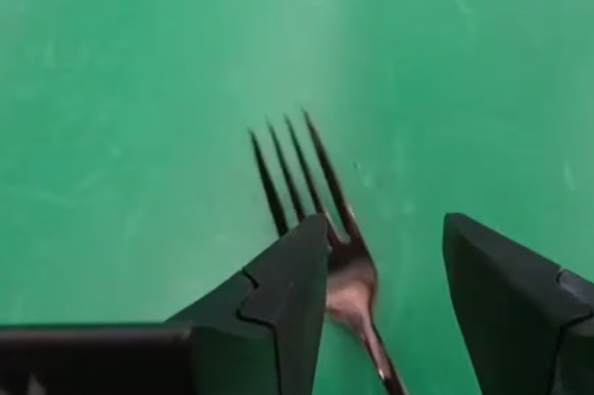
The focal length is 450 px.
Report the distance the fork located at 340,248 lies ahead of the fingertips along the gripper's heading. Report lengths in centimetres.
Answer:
3.4 centimetres
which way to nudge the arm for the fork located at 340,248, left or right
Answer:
Left
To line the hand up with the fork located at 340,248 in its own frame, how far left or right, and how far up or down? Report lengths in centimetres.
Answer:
Left 1.2 centimetres / down 2.5 centimetres
